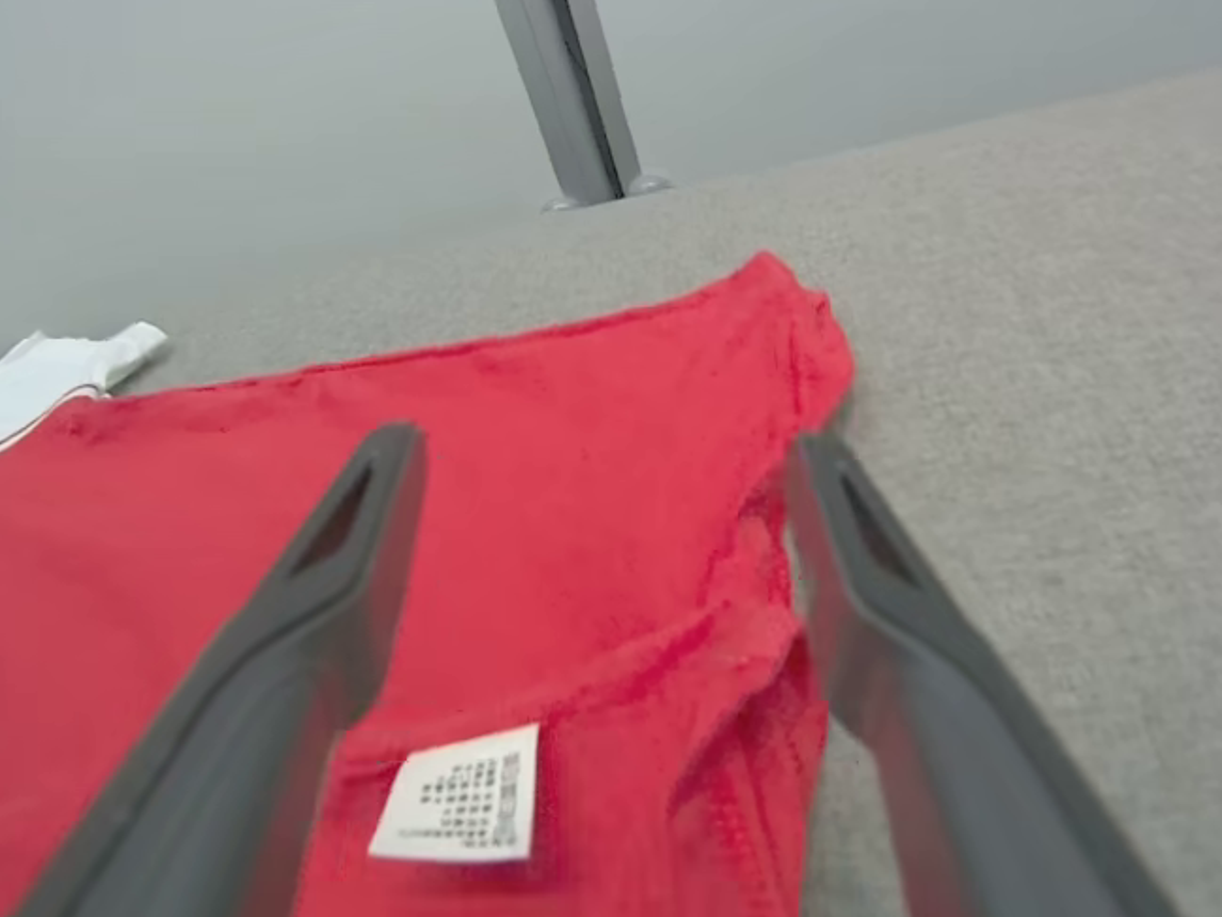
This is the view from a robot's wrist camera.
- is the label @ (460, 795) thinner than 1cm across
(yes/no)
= No.
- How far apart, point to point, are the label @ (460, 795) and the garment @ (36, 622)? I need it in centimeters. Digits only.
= 17.1
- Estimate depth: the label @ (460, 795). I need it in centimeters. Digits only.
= 15.5
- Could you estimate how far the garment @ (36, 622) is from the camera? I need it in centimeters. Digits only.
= 25.6
